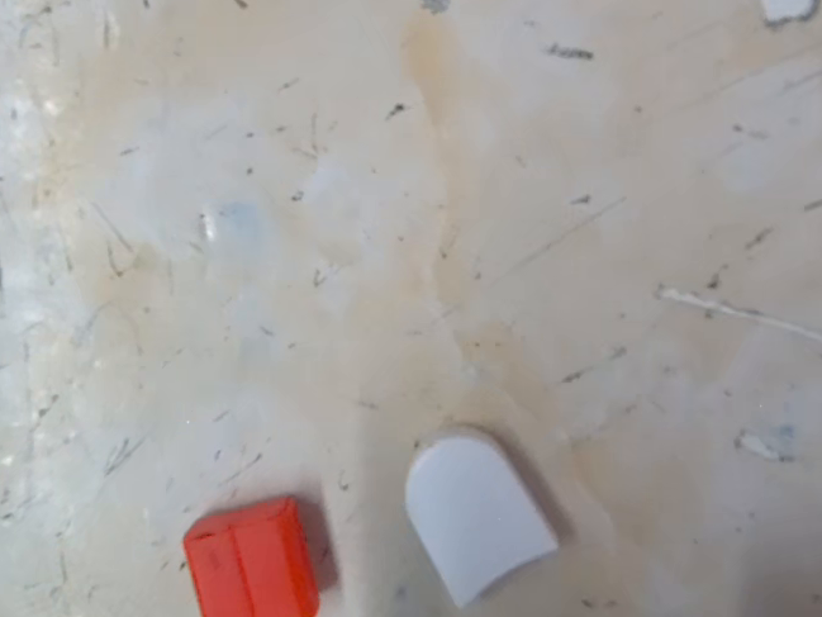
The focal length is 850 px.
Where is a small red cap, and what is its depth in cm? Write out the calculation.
Location: (250, 563)
Endpoints: (194, 585), (308, 557)
Size in pixels = sqrt((308 - 194)^2 + (585 - 557)^2) = 117 px
Physical size ≈ 1.7 cm
Depth = focal length * physical size / size in pixels = 850 * 1.7 / 117 = 12.4 cm
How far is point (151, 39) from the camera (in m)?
0.130
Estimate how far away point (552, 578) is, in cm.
13.3
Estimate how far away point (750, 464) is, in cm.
13.0
